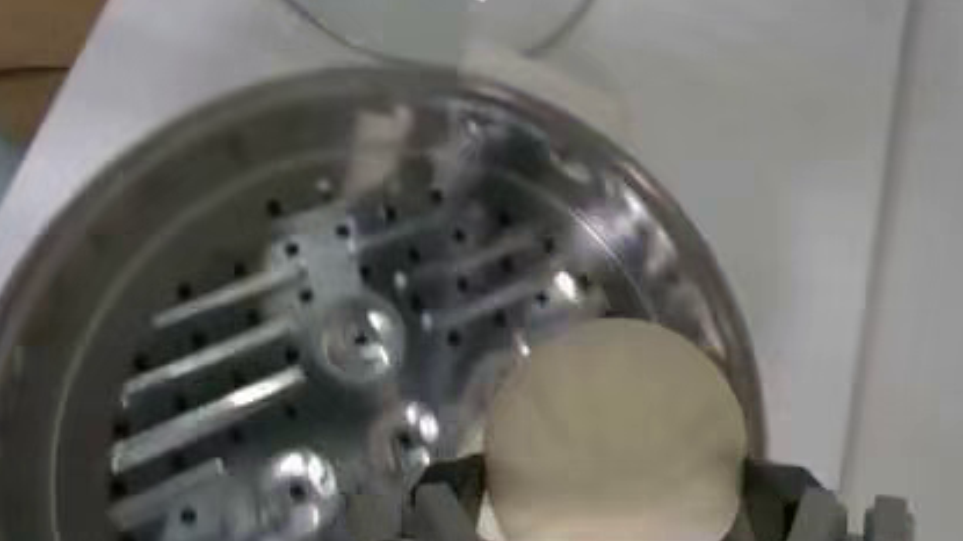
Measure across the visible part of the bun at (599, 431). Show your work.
Physical span ≈ 7.8 cm
Edge pixels: (486, 431), (746, 431)
Span in pixels = 746 − 486 = 260 px
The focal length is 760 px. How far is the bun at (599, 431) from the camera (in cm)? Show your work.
Distance = focal length × physical span / span in pixels = 760 × 7.8 / 260 = 22.8 cm
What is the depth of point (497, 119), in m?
0.34
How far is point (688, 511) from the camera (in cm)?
22.2
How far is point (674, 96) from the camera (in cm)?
60.9
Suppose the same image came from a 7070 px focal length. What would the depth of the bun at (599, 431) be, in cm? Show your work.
Distance = focal length × physical span / span in pixels = 7070 × 7.8 / 260 = 212.1 cm
